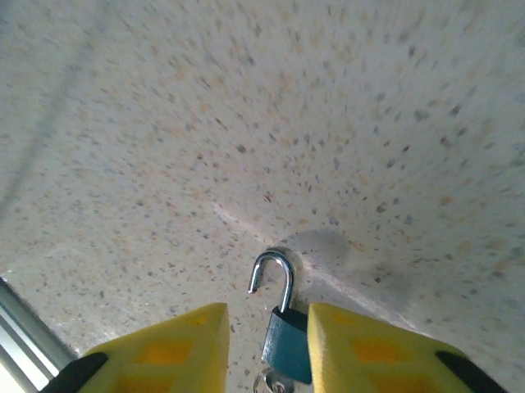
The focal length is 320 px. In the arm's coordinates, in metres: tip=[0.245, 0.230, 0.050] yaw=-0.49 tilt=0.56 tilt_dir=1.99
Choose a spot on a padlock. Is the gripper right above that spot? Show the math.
Padlock: at (285, 351)
Spot straight below the gripper: (315, 271)
Gap right in the picture ≈ -0.009 m
Gap up in the picture ≈ -0.033 m
Picture right, in the arm's axes = (cos(yaw), sin(yaw)) = (cos(-0.49), sin(-0.49)) = (0.882, -0.471)
Picture up, in the arm's axes = (-sin(yaw), cos(yaw)) = (0.471, 0.882)
Move = gap right * picture right + gap up * picture up = -0.009 * (0.882, -0.471) + (-0.033) * (0.471, 0.882) = (-0.023, -0.025) m
Goal = tip + move = (0.245, 0.230) + (-0.023, -0.025) = (0.222, 0.205) m
Length of the move = sqrt((-0.023)^2 + (-0.025)^2) = 0.034 m
Lined up (within 0.02 m)? 0.034 >= 0.02, so no
